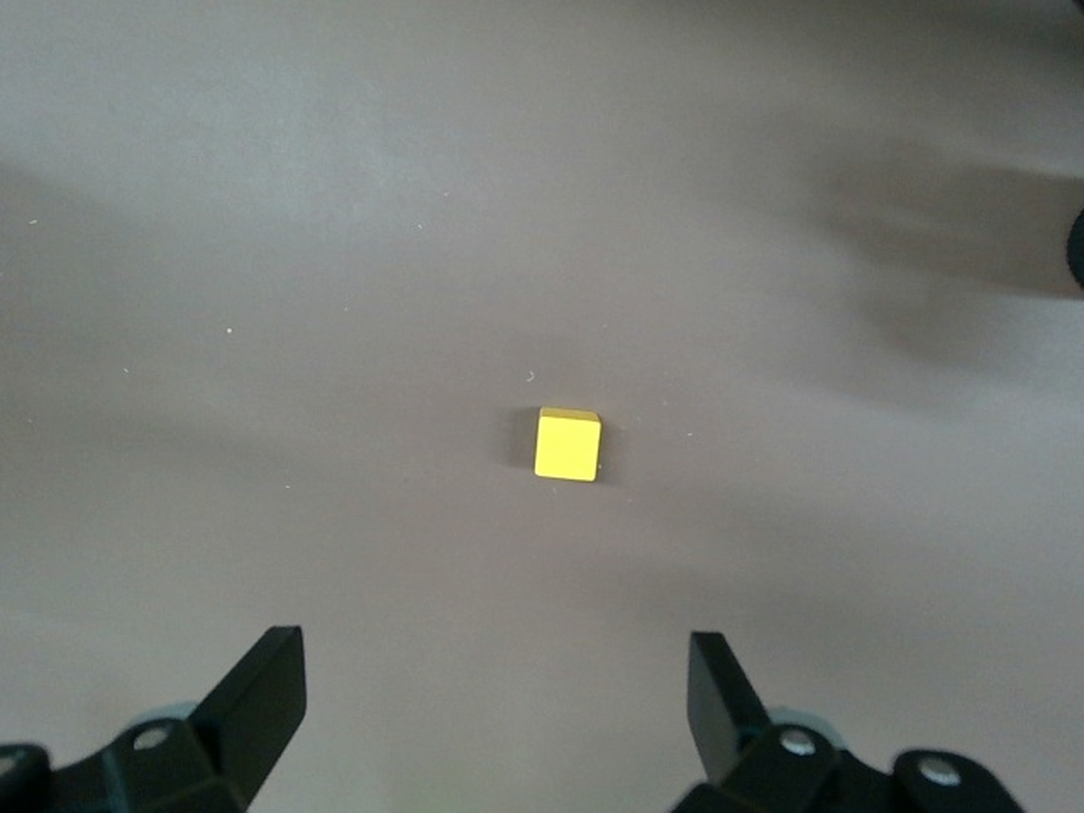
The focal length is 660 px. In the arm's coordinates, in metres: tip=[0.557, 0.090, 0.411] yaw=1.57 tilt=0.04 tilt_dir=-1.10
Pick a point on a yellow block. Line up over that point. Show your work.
Yellow block: at (569, 432)
Where the gripper would land: (545, 421)
Offset right in the picture ≈ 0.020 m
Offset up in the picture ≈ -0.009 m
Picture right, in the arm's axes = (cos(yaw), sin(yaw)) = (cos(1.57), sin(1.57)) = (0.001, 1.000)
Picture up, in the arm's axes = (-sin(yaw), cos(yaw)) = (-1.000, 0.001)
Move = offset right × picture right + offset up × picture up = 0.020 × (0.001, 1.000) + (-0.009) × (-1.000, 0.001) = (0.009, 0.020) m
Goal = tip + move = (0.557, 0.090) + (0.009, 0.020) = (0.566, 0.110) m
Length of the move = √(0.009² + 0.020²) = 0.022 m
Lined up before moving (within 0.02 m)? 0.022 ≥ 0.02, so no
